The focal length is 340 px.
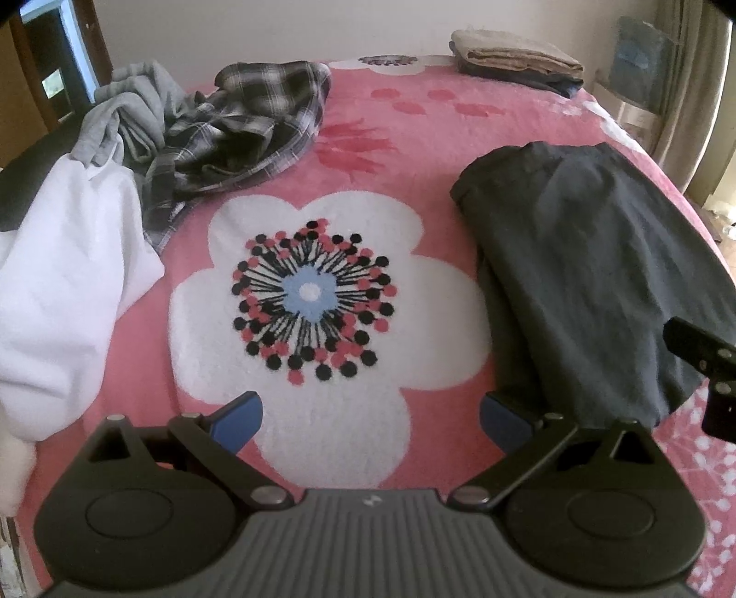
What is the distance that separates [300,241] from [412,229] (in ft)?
0.299

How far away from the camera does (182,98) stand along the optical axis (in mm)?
322

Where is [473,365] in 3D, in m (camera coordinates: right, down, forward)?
(0.064, 0.033, 0.204)

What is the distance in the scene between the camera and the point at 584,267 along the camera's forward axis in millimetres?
200

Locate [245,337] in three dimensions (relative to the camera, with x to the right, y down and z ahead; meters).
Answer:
(-0.086, 0.017, 0.221)

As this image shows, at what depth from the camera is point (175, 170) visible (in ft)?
0.839

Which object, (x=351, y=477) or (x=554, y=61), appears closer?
(x=351, y=477)

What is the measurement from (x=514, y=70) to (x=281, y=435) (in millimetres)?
637

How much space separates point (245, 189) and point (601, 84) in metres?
1.684

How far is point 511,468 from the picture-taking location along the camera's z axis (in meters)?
0.068

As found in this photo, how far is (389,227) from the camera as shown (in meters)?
0.272

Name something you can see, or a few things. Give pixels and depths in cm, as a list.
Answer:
- bed (405, 138): 35.2 cm

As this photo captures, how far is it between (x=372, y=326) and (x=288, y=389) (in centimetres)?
6.8

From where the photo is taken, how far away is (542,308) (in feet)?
0.631

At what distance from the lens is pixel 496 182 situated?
0.809 ft

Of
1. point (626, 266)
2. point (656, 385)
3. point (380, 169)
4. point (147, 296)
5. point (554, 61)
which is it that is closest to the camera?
point (656, 385)

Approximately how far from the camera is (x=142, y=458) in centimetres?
6.2

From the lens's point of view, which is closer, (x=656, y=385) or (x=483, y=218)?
(x=656, y=385)
